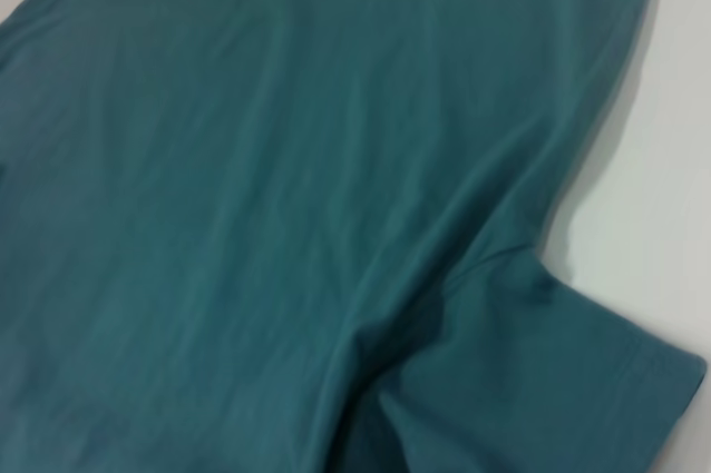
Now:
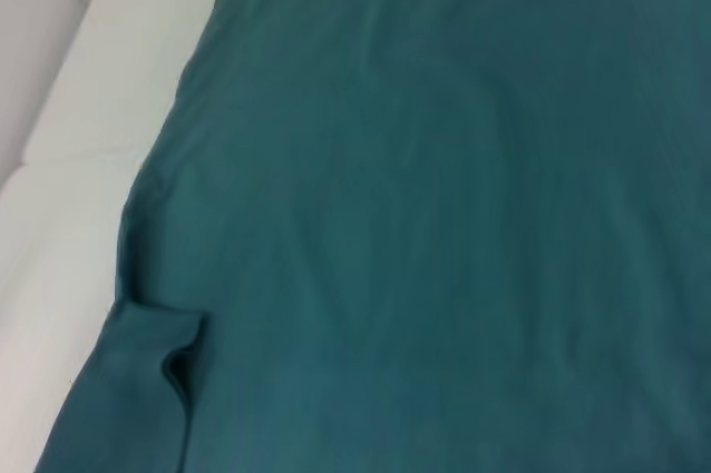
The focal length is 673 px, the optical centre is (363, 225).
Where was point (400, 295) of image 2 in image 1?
[169, 158]
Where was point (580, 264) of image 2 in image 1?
[311, 141]
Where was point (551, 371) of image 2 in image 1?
[262, 217]
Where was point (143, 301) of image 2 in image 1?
out of view
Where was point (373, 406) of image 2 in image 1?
[116, 242]
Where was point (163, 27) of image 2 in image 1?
out of view
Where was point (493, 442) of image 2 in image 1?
[200, 268]
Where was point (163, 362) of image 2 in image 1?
out of view
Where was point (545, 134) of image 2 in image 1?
[322, 46]
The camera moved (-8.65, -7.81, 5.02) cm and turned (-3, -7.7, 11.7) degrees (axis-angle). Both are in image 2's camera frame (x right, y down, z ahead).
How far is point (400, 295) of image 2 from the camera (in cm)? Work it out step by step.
In image 1: (169, 158)
Lens distortion: small
Corrected for the turn = (169, 158) rotated by (3, 7.7, -11.7) degrees = (250, 156)
Shift in x = 250 - 400 = -150 px
Pixels from centre = 250 - 363 = -113 px
Depth = (focal length * move right - pixels from centre * move ahead) / shift = (673 * (-8.65) - (-113) * 5.02) / (-150) = (-5821.45 - (-567.26)) / (-150) = -5254.19 / (-150) = 35.0 cm
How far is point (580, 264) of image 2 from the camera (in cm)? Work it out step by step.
In image 1: (311, 141)
Lens distortion: small
Corrected for the turn = (311, 141) rotated by (3, 7.7, -11.7) degrees = (381, 109)
Shift in x = 381 - 580 = -199 px
Pixels from centre = 381 - 363 = 18 px
Depth = (focal length * move right - pixels from centre * move ahead) / shift = (673 * (-8.65) - 18 * 5.02) / (-199) = (-5821.45 - 90.36) / (-199) = -5911.81 / (-199) = 29.7 cm
